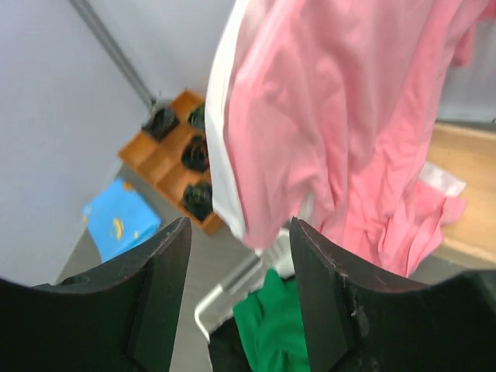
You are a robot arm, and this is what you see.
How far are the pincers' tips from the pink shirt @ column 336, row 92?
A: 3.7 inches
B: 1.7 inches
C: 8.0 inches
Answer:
C
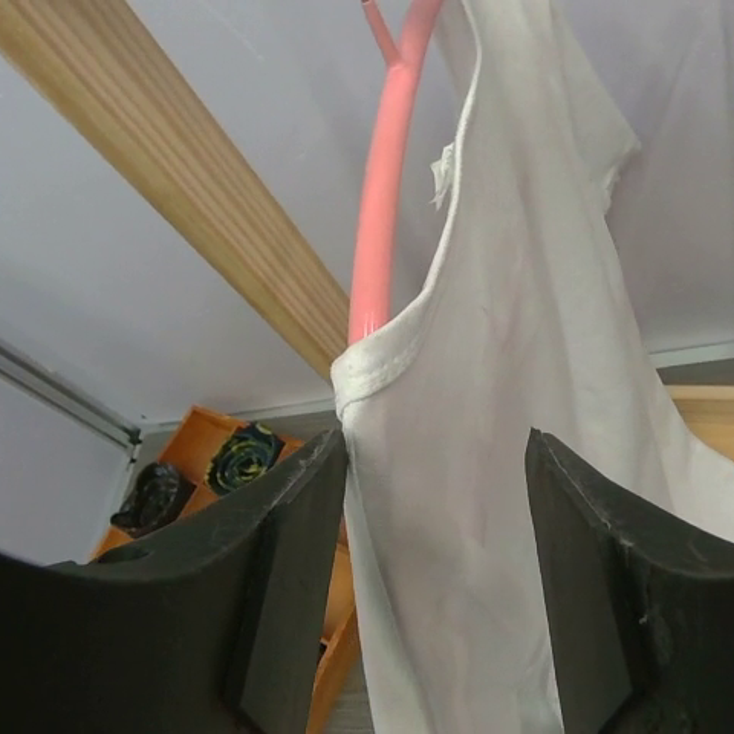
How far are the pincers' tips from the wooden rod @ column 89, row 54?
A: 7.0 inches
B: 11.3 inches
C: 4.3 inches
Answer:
A
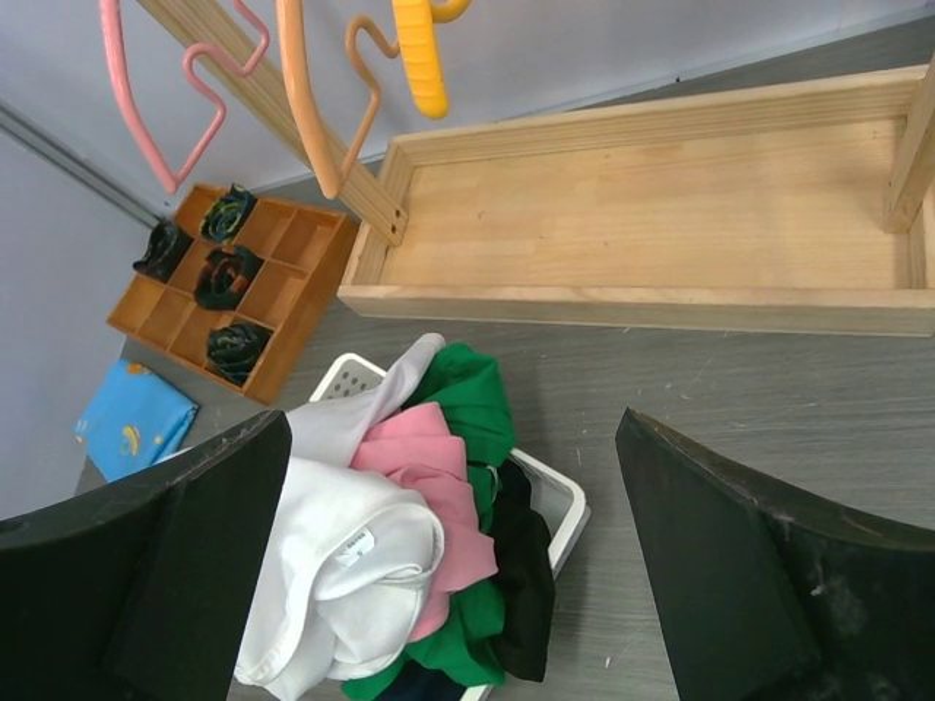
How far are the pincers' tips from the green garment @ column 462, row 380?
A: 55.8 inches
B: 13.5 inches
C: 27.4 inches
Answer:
B
